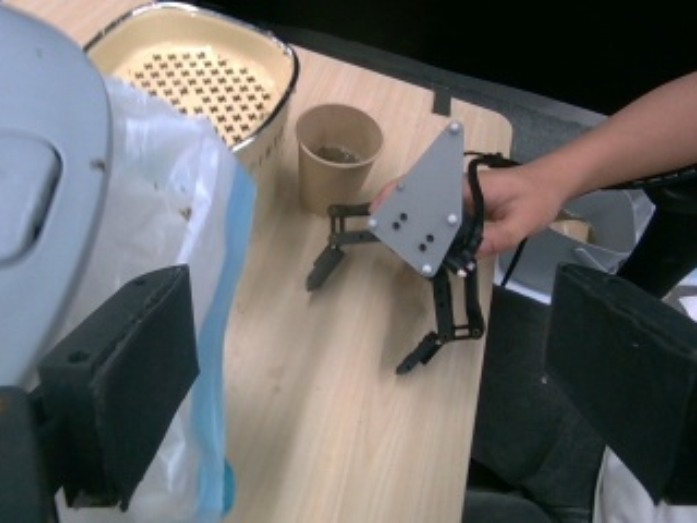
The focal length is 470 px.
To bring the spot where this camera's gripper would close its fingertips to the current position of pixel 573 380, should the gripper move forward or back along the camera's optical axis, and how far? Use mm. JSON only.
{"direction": "back", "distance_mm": 26}

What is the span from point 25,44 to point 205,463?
15.5cm

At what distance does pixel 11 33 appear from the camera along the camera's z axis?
143 mm

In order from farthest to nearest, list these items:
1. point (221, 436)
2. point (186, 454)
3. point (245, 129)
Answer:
point (245, 129) → point (221, 436) → point (186, 454)

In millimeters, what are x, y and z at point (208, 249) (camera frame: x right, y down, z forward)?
(-54, -5, 179)

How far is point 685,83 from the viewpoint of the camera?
0.401 metres

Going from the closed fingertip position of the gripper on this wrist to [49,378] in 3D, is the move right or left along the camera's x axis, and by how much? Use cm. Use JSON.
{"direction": "left", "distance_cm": 4.3}

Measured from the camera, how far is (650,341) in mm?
71

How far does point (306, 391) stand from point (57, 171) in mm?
265

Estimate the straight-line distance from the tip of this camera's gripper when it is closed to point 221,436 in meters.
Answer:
0.111

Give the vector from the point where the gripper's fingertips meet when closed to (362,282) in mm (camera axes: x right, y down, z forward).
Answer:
(8, 10, 299)

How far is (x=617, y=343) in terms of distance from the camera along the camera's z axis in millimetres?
77

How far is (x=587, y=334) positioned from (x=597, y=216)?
1.126 meters

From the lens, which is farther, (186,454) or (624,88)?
(624,88)

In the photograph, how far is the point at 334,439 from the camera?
340 mm

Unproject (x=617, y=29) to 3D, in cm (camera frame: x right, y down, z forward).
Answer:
(74.7, -64.6, 134.6)

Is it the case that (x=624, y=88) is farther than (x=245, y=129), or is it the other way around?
(x=624, y=88)

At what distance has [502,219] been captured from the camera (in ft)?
1.133

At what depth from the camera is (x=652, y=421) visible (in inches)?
2.81

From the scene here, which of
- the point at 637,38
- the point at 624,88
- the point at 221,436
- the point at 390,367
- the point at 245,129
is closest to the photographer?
the point at 221,436

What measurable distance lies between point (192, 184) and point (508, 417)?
1.325 ft

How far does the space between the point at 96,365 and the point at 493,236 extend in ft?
0.993

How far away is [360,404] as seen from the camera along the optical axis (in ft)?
1.173

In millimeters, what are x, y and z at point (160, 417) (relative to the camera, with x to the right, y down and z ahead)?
(-32, 26, 78)

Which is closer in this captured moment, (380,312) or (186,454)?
(186,454)

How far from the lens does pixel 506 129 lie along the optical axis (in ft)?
1.860

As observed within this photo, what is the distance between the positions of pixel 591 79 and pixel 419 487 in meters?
1.535
